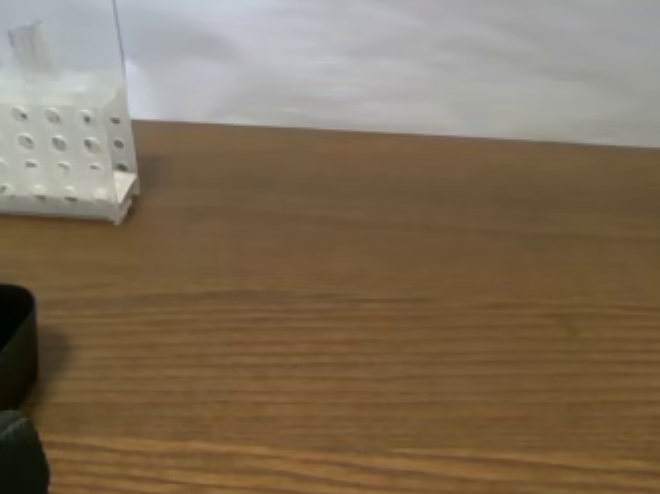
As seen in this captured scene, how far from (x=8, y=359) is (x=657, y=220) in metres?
0.457

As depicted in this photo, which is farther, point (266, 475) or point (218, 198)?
point (218, 198)

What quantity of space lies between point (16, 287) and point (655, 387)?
338 mm

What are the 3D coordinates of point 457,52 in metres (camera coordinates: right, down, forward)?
(0.115, -0.173, 0.580)

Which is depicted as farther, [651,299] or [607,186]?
[607,186]

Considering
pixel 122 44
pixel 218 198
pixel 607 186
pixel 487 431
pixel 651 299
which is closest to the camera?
pixel 487 431

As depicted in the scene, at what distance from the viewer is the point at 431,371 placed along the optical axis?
0.354 m

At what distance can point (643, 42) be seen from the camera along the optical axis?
22.14 inches

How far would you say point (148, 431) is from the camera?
1.033 feet

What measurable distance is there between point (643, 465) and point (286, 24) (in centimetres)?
44.7

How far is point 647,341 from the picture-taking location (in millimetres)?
380

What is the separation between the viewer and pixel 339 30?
22.74 inches

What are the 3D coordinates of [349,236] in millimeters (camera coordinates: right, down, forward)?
(15, -8, 469)

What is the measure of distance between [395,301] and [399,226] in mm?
92

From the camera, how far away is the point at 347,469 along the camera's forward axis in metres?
0.298

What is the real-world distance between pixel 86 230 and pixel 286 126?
0.231 metres

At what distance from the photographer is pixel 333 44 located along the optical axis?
584mm

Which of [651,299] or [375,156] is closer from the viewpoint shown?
[651,299]

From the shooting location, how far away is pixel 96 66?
0.607 meters

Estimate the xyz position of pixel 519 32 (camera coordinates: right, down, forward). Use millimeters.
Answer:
(166, -188, 566)

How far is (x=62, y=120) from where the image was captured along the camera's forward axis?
43.5cm

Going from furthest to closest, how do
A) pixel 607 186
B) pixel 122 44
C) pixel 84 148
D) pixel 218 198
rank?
pixel 122 44 > pixel 607 186 > pixel 218 198 > pixel 84 148

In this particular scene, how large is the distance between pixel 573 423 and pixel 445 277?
134 millimetres
